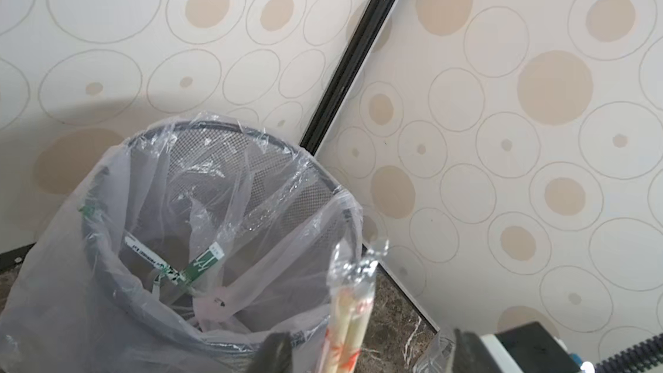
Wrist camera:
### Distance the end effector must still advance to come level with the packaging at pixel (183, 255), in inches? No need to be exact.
11

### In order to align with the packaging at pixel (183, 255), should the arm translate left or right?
left

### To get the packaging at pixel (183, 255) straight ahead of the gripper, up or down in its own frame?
down

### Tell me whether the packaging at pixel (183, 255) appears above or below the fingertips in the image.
above

